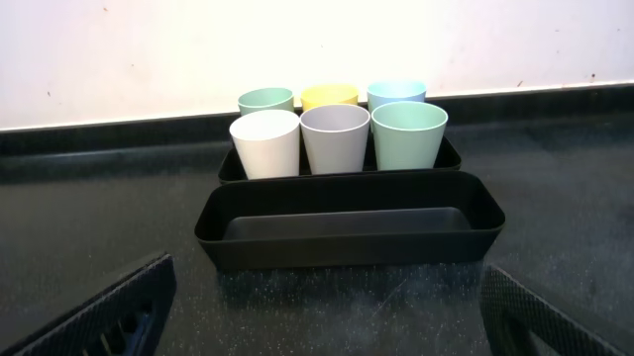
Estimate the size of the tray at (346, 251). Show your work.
Real size ~ 26.8 cm
Opposite edges: (196, 224), (503, 214)
Apparent size = sqrt((503 - 196)**2 + (224 - 214)**2) = 307 px
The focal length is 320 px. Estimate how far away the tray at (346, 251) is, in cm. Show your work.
Distance from the camera = focal length * real size / apparent size = 320 * 26.8 / 307 = 27.9 cm
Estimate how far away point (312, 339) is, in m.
0.232
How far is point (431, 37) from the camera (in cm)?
43.1
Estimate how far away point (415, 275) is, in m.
0.273
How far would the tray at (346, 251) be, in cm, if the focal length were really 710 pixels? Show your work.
Distance from the camera = focal length * real size / apparent size = 710 * 26.8 / 307 = 62.0 cm
